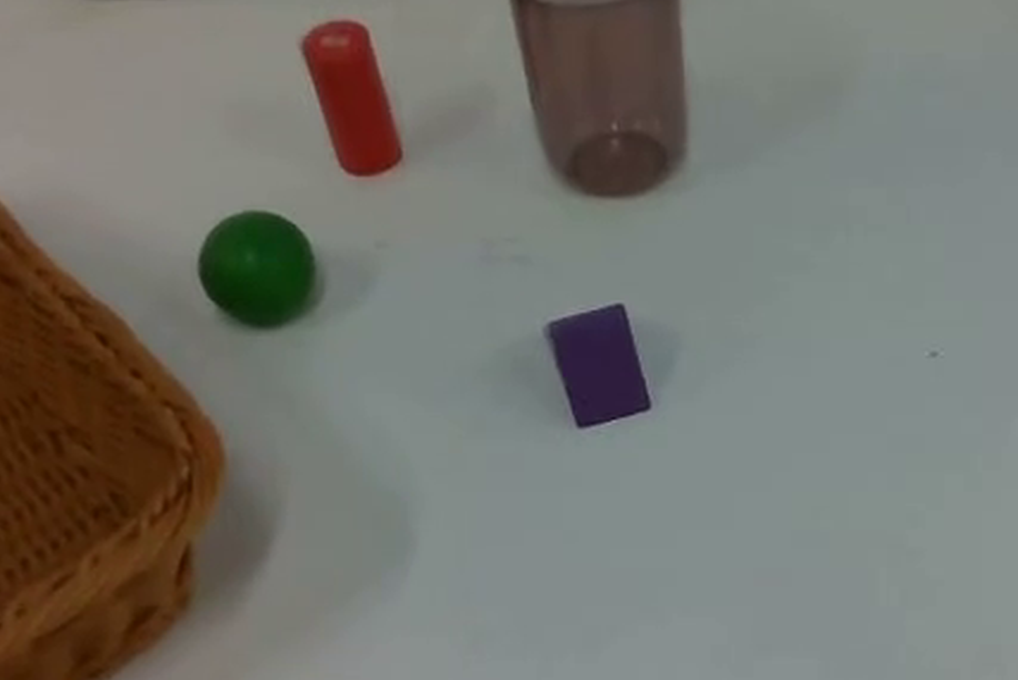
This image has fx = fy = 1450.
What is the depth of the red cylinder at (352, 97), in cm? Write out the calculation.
Real size ~ 6.6 cm
Opposite edges: (329, 22), (376, 172)
Size in pixels = sqrt((376 - 329)**2 + (172 - 22)**2) = 157 px
Depth = focal length * real size / size in pixels = 1450 * 6.6 / 157 = 61.0 cm
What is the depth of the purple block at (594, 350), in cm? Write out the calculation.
Real size ~ 4.0 cm
Opposite edges: (584, 314), (613, 418)
Size in pixels = sqrt((613 - 584)**2 + (418 - 314)**2) = 108 px
Depth = focal length * real size / size in pixels = 1450 * 4.0 / 108 = 53.7 cm
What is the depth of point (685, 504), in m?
0.511
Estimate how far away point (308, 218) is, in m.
0.641
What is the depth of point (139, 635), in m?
0.478
